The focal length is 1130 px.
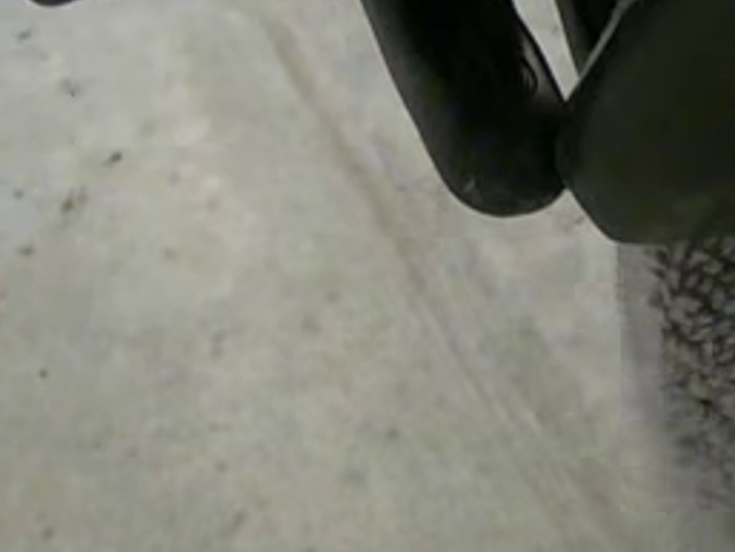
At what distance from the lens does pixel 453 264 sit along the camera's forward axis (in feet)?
2.25

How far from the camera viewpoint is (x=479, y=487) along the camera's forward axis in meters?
0.62

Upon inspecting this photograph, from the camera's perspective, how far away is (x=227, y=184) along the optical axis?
720 millimetres

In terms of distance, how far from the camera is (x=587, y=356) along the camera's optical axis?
65.6cm

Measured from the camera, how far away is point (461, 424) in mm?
640

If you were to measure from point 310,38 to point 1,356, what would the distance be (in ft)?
0.92

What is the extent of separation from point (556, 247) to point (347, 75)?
183mm

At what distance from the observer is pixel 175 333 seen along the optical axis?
2.214 ft

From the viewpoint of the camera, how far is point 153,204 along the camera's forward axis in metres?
0.72

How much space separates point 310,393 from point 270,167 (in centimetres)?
15.5

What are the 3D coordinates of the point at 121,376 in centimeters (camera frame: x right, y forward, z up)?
(-13.7, 66.4, -5.7)

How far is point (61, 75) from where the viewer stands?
2.513 feet

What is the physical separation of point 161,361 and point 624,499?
27.6 cm

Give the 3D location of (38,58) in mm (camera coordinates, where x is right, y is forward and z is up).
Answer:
(-212, 774, 142)

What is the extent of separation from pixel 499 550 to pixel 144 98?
37.0 cm

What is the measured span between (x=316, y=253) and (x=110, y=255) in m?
0.12

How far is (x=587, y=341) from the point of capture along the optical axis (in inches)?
26.02

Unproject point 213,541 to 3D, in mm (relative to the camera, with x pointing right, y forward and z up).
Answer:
(-81, 616, -143)
